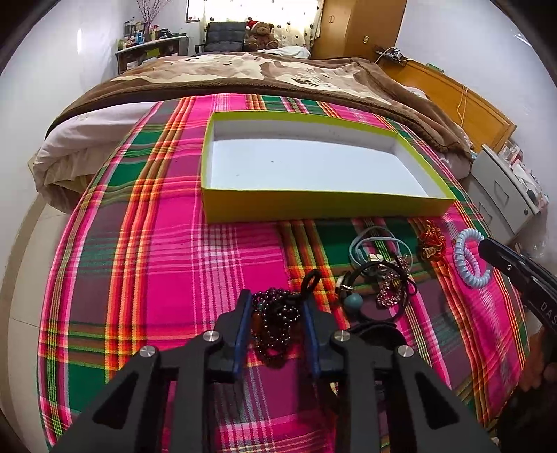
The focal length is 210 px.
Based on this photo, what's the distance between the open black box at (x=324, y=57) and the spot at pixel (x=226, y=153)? I can't spot any open black box.
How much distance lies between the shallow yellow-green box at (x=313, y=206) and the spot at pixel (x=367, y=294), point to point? 3.0 inches
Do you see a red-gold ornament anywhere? yes
